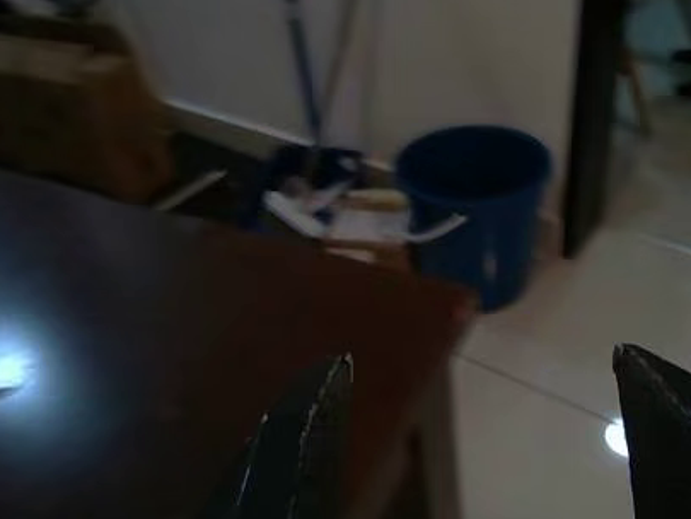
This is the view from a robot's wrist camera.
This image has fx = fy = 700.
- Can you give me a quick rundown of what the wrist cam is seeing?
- It's a dim, blurry indoor view over the corner of a dark reddish-brown table, with dark gripper fingers at the bottom edge. Behind the table, a blue bucket, some long handles and a cardboard box sit near a pale wall. The floor is light, shiny tile.
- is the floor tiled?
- Yes, light shiny tiles.
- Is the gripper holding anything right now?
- No, nothing between the fingers.
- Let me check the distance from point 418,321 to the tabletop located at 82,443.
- About 14.8 centimetres, straight-line.
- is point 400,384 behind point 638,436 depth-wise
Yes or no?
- yes
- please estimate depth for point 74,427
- About 30.0 centimetres from the camera.
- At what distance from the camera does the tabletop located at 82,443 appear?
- Roughly 29.2 centimetres.
